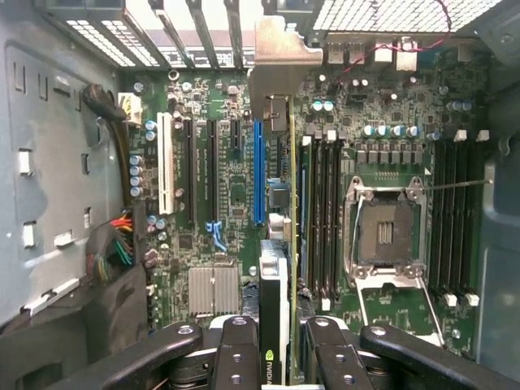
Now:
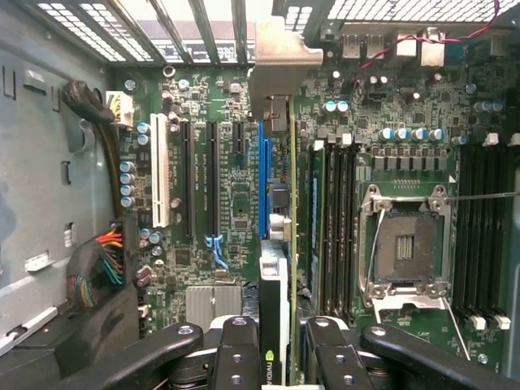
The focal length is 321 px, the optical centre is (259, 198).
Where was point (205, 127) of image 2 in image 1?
[205, 125]
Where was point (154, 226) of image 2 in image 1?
[160, 213]
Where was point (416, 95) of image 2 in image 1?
[394, 96]
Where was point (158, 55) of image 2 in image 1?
[163, 61]
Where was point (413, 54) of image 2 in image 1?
[390, 59]
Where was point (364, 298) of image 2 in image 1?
[348, 279]
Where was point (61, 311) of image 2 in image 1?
[82, 282]
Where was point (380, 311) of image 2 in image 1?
[363, 290]
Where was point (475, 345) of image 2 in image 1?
[449, 322]
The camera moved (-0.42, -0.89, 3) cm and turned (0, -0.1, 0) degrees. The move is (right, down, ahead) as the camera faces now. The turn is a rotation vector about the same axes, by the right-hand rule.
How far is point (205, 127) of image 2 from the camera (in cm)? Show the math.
Same point in image 1: (205, 125)
Lens distortion: small
Corrected for the turn = (205, 125) rotated by (0, 0.1, 0) degrees = (206, 125)
Parallax in y = 125 - 127 = -2 px, too small to triangulate
Estimated depth ≈ 25.2 cm
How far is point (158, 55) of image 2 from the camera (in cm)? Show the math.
Same point in image 1: (163, 61)
Lens distortion: small
Corrected for the turn = (163, 61) rotated by (0, 0.1, 0) degrees = (164, 61)
Parallax in x = 164 - 158 = 6 px, too small to triangulate
Estimated depth ≈ 22.6 cm
